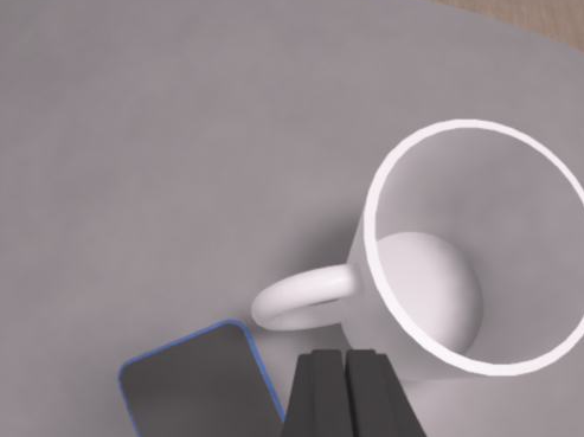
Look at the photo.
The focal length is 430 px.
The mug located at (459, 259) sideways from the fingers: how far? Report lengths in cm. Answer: 7.4 cm to the right
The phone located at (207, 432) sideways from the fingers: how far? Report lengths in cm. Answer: 5.2 cm to the left
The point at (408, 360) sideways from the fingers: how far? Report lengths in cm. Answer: 2.6 cm to the right
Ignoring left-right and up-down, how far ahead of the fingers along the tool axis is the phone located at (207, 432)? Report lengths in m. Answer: 0.064 m
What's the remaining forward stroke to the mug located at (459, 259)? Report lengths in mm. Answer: 119 mm
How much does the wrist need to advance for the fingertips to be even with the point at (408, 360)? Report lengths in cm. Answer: 3.3 cm
